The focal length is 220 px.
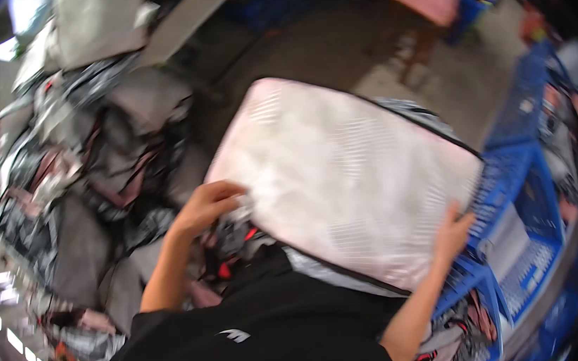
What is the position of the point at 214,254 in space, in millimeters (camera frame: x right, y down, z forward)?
(-370, 370, 993)

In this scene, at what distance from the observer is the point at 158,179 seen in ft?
2.75

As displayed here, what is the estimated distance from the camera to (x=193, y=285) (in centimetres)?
87.3

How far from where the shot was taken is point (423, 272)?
0.38 metres

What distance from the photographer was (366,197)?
390mm

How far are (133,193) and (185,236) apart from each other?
0.56 m

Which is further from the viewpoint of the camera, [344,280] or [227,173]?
[227,173]

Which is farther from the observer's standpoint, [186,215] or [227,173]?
[227,173]

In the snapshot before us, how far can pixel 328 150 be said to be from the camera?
407 millimetres

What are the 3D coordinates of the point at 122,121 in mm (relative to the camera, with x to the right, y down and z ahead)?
(-627, -228, 613)

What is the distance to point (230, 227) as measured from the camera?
103.2 cm

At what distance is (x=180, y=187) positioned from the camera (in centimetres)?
87.5

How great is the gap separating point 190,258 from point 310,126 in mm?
869

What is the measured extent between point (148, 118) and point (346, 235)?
69.2cm

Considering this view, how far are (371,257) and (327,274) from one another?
3.70 inches

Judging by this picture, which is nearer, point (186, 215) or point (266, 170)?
point (186, 215)

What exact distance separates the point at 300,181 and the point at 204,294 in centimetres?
80.1

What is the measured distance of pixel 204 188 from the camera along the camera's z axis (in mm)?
397

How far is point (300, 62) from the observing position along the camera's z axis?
1.08 m

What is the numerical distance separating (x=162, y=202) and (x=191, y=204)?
56.7 centimetres

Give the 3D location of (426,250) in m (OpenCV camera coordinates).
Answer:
(0.294, 0.146, 0.372)
